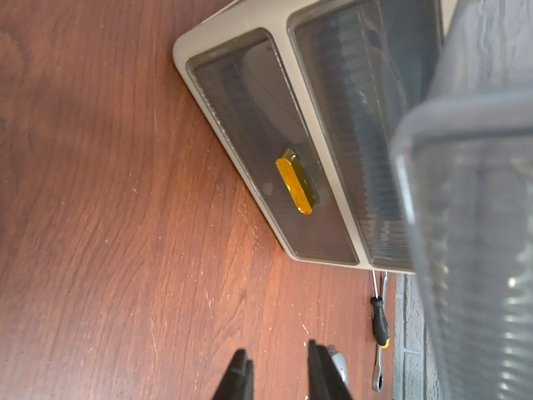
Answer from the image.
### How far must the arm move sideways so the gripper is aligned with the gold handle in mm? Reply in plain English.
Close to 3 mm right.

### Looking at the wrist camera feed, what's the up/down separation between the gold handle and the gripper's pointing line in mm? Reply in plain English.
Estimate: 16 mm up.

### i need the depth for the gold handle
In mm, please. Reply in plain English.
Looks like 191 mm.

